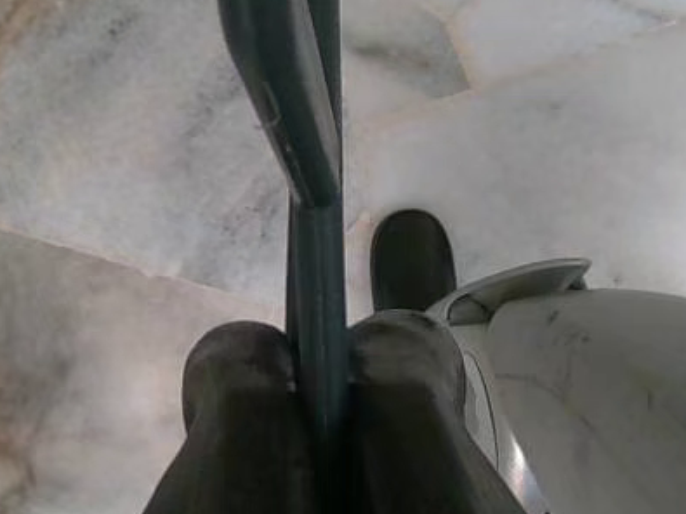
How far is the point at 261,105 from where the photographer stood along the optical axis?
7.0 centimetres

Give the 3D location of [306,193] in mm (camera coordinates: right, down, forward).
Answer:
(-4, -6, 72)

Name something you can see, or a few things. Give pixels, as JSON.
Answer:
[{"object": "dark hanger", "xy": [277, 80]}]

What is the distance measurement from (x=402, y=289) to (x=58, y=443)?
0.363 m

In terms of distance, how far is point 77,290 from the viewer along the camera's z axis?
2.098ft

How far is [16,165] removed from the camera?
2.077 ft

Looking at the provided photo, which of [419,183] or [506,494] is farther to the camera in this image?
[419,183]

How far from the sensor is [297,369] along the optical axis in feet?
0.264

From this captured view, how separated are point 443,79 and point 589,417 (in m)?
0.480

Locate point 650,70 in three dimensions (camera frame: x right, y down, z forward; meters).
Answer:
(0.250, -0.151, 0.620)

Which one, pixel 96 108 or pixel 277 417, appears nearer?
pixel 277 417

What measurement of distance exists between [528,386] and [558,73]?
0.445m

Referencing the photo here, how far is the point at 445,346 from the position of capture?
0.092 meters

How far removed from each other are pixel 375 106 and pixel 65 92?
0.280 meters

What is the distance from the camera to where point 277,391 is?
79 mm

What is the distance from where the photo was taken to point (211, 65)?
62.3cm

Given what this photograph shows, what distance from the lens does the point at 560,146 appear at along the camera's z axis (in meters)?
0.624
